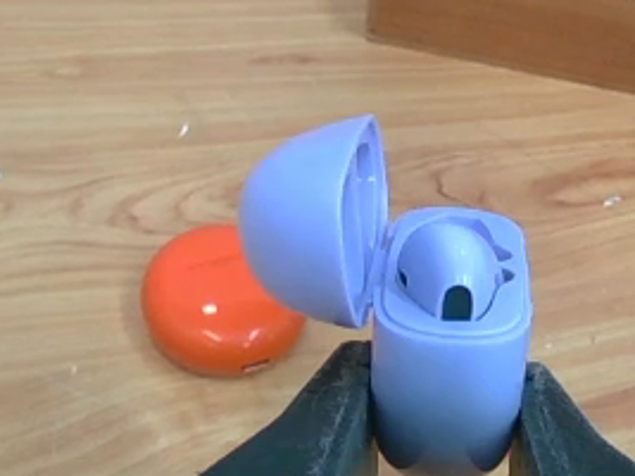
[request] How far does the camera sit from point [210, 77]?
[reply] 14.4 inches
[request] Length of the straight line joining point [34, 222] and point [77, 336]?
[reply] 1.8 inches
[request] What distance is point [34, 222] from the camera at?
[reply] 12.2 inches
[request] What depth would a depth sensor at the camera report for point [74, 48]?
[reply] 14.3 inches
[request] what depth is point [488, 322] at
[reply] 4.4 inches
